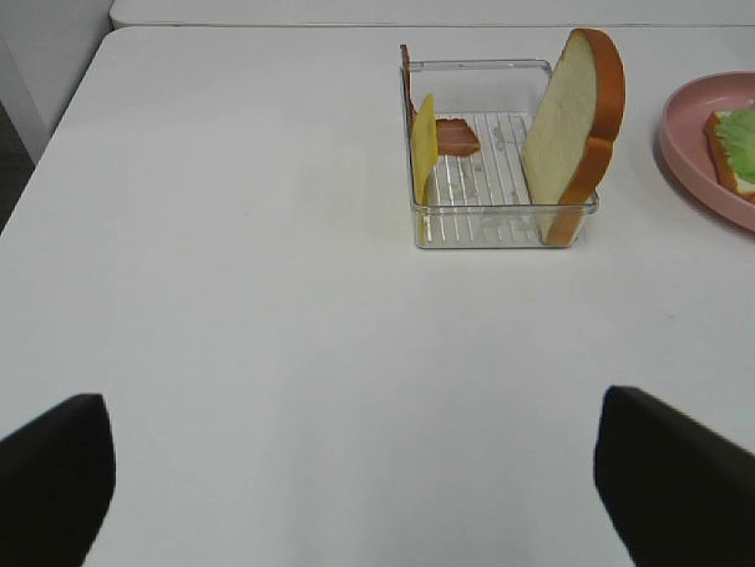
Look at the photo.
- Euclidean distance to the bread @ (568, 150) from fingertips: 0.370 m
